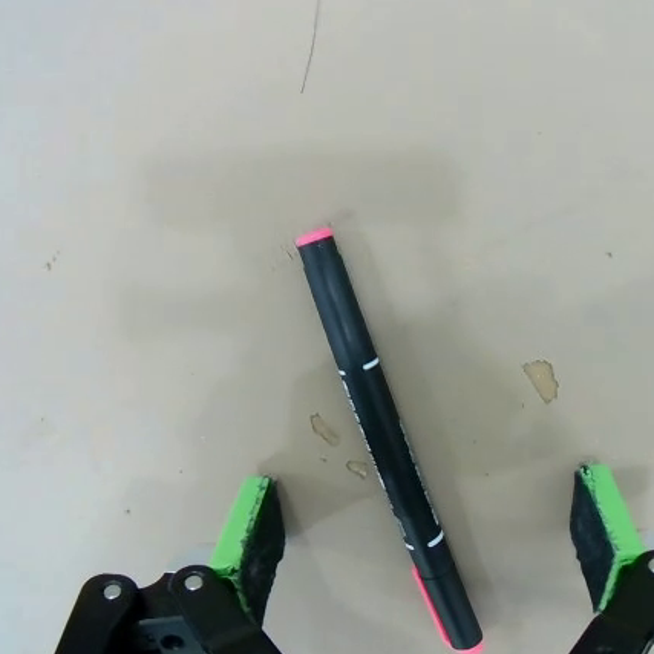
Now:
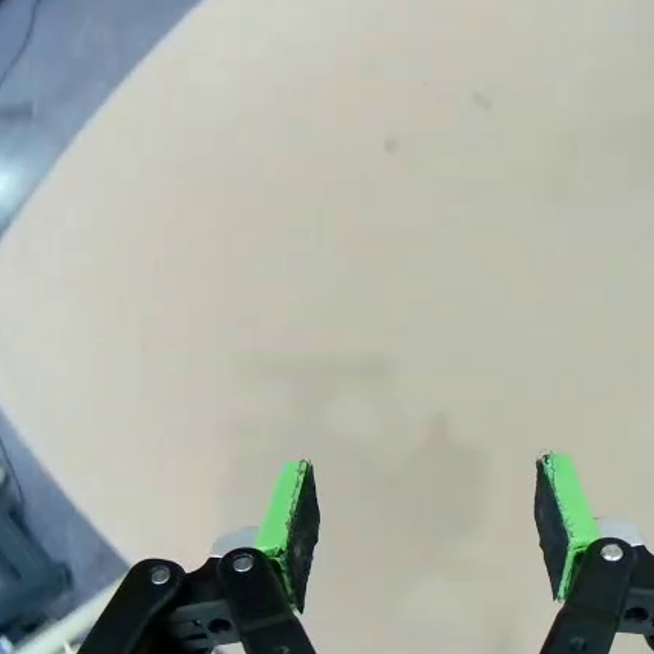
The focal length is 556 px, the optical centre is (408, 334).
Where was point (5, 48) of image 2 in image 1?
out of view
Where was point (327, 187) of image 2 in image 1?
[187, 489]
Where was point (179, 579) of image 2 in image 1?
on the gripper
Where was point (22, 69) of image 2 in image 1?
out of view
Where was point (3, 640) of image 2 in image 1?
out of view
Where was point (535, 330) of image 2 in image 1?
out of view
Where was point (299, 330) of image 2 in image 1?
hidden
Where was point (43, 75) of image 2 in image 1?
out of view
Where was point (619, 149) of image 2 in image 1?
out of view
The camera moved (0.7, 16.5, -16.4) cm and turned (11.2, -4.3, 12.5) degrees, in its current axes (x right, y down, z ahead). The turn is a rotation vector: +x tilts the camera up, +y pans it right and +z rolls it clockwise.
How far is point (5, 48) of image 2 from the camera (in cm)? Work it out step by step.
Match in image 1: out of view, so can't triangulate
Estimated depth ≈ 115.8 cm
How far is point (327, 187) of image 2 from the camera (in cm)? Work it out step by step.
Match in image 1: (187, 489)
Lens distortion: too large to triangulate
Estimated depth ≈ 30.1 cm
